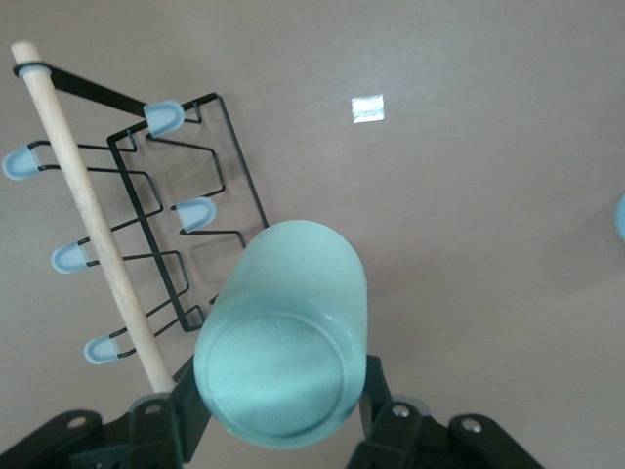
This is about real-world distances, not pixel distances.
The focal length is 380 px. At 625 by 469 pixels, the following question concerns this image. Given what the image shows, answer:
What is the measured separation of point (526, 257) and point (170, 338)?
0.397m

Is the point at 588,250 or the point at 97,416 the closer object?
the point at 97,416

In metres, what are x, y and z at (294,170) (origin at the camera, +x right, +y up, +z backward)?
(-0.021, 0.068, -0.393)

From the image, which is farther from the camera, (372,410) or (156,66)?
(156,66)

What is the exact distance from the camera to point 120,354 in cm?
26.9

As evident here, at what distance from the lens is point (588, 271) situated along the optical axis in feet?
1.241

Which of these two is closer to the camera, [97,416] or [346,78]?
[97,416]

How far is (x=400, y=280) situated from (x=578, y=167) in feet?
0.672

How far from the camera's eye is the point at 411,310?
0.402 meters

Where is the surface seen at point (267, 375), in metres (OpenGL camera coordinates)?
(-0.015, -0.043, -0.117)

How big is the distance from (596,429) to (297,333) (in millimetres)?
455

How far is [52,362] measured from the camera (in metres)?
0.454

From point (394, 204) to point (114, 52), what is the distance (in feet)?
1.095

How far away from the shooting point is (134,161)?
0.408 meters

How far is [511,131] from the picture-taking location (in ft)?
1.204

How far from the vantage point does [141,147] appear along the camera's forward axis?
405 millimetres

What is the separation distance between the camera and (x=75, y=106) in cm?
40.6

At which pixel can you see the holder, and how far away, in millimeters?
[186, 224], 253 millimeters
